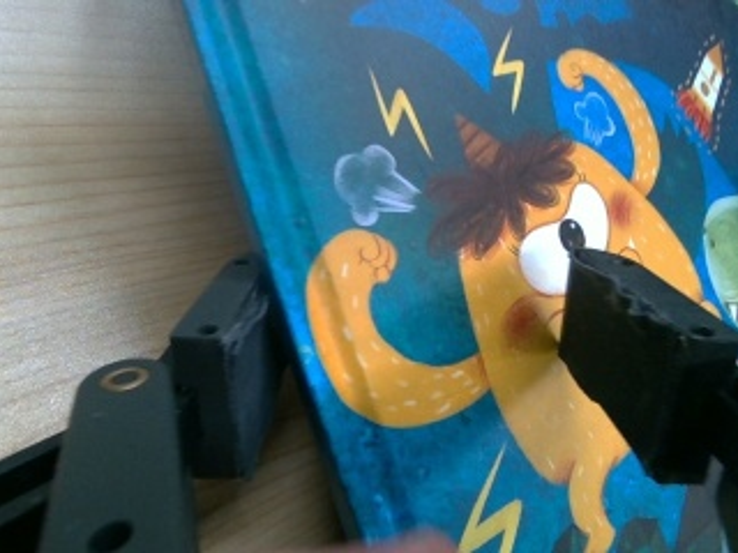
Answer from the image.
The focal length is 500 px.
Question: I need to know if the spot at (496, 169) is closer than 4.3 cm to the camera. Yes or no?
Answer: no

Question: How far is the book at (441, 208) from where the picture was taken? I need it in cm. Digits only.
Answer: 9.4

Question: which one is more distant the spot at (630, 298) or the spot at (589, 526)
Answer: spot at (589, 526)

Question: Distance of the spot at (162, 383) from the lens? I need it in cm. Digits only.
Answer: 6.4

